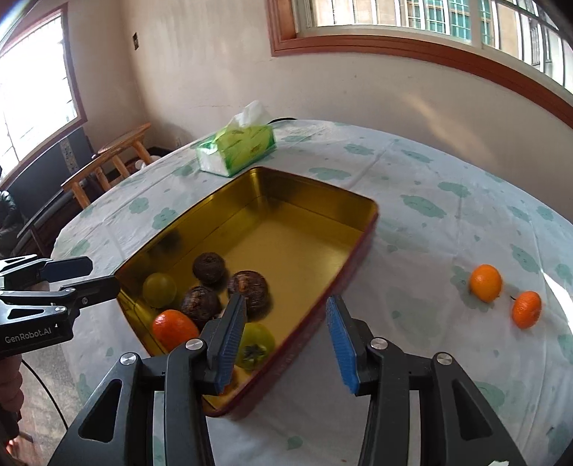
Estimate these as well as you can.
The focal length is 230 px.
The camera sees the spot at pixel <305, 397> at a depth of 139 millimetres.
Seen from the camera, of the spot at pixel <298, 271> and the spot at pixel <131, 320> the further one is the spot at pixel <298, 271>.
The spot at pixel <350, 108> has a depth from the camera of 705 millimetres.
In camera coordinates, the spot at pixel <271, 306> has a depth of 201 millimetres.
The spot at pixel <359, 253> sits 190 millimetres from the camera.
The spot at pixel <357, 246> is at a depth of 179 millimetres.
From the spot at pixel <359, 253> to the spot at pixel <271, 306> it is 92 millimetres.
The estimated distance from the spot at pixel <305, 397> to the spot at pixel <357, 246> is 126 millimetres.
